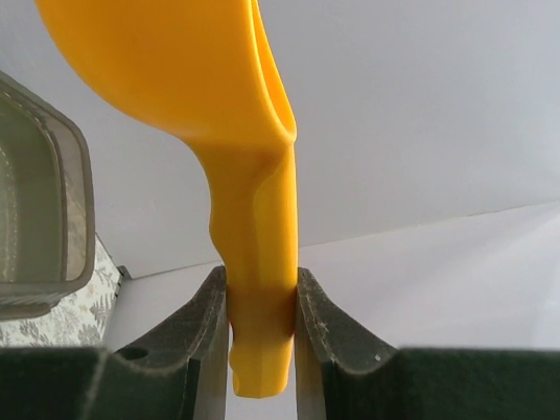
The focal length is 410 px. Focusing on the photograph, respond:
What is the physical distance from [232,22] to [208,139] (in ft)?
0.08

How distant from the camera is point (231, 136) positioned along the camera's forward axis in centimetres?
9.2

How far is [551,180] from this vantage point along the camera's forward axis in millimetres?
813

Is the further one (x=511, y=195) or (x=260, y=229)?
(x=511, y=195)

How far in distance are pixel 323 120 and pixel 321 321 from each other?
62.5 centimetres

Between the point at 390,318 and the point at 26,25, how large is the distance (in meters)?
0.71

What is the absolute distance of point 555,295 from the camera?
2.230 feet

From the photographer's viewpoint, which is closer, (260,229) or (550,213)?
(260,229)

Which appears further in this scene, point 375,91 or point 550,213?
point 550,213

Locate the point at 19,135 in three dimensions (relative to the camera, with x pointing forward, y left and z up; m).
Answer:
(0.521, 0.338, 0.097)

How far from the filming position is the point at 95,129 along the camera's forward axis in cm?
67.0

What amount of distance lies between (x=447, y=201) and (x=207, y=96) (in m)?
0.81

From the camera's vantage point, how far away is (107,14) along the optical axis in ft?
0.24

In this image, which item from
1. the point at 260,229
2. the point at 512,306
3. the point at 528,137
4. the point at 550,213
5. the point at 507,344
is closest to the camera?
the point at 260,229

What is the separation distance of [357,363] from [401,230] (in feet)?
2.69

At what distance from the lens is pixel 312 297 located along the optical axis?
110 millimetres

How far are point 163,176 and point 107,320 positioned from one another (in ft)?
0.93

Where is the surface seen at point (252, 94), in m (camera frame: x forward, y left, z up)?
(0.087, 0.006, 0.024)

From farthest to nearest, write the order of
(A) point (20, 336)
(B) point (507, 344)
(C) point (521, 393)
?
(B) point (507, 344) > (A) point (20, 336) > (C) point (521, 393)

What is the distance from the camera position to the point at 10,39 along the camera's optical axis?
573 mm

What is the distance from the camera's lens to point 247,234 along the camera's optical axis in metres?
0.11

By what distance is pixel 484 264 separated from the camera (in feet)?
2.47

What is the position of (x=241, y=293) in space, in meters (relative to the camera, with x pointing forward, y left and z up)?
(0.121, 0.011, -0.025)
